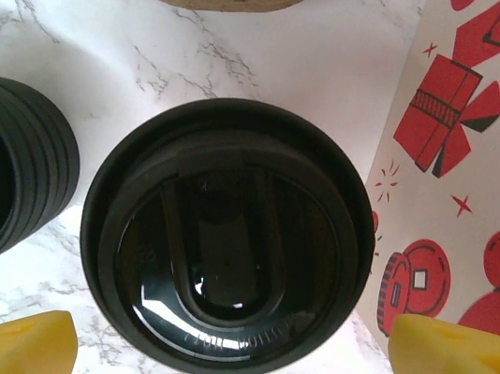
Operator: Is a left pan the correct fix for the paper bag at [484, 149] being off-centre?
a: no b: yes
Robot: a
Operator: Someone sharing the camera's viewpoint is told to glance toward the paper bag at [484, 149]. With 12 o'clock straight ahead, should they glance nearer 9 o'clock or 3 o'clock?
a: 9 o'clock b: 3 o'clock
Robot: b
